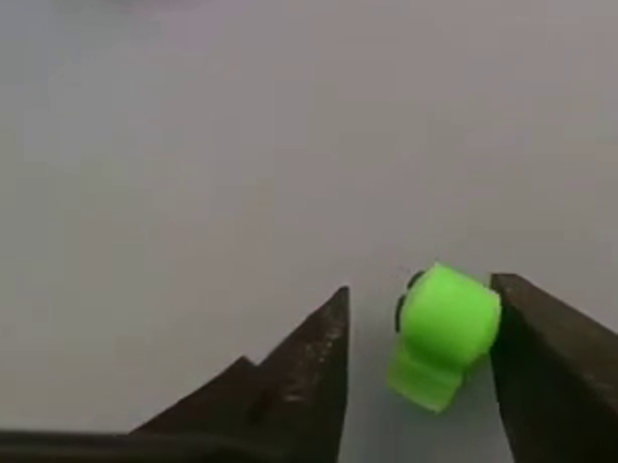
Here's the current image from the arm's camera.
Query: Tell me the distance from the camera to the point at 367,248.
(A) 6.0 cm
(B) 12.0 cm
Result: B
Query: Roughly how far is the point at 590,311 from the upright green trinket at pixel 443,335 in the actual scene?
(A) 4.1 cm
(B) 2.3 cm
Result: A
Query: please estimate depth for the point at 258,57
(A) 54.0 cm
(B) 27.1 cm
(C) 13.6 cm
Result: C
Query: More than 19 cm between the camera and the upright green trinket at pixel 443,335?
(A) Yes
(B) No
Result: B
Query: Is the point at 242,200 less than 5.3 cm out from the lens?
(A) Yes
(B) No
Result: B
Query: Distance from the point at 147,236 to the point at 367,248?
(A) 8.4 cm
(B) 2.0 cm
(C) 4.1 cm
(D) 1.0 cm
Result: C
